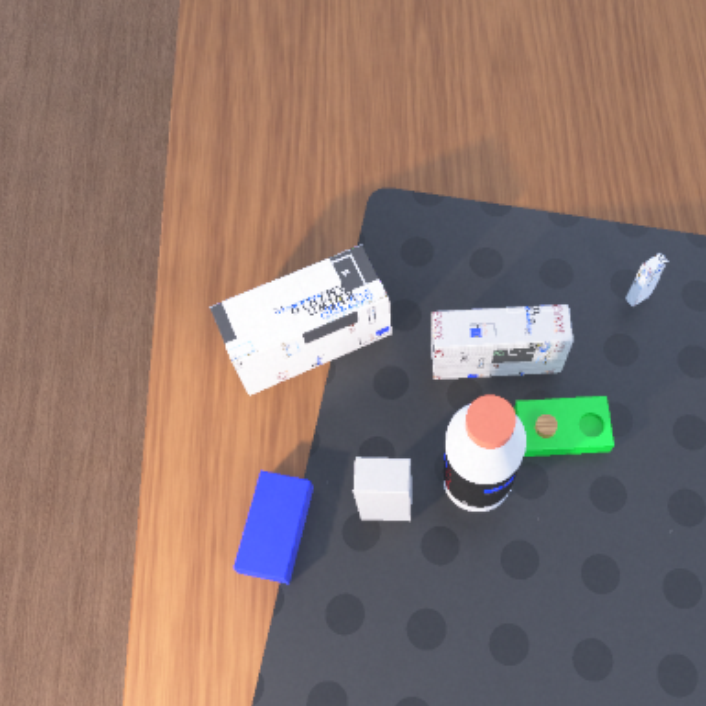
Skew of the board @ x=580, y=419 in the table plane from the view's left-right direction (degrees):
2
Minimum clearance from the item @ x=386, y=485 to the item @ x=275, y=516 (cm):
4
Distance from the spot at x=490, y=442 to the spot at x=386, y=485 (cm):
8
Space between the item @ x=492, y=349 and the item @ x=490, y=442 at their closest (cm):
5
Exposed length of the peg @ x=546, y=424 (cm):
1
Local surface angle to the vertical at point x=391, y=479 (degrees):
90
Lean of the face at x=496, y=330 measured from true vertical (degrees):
90
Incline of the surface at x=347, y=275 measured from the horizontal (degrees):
0
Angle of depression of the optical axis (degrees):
68
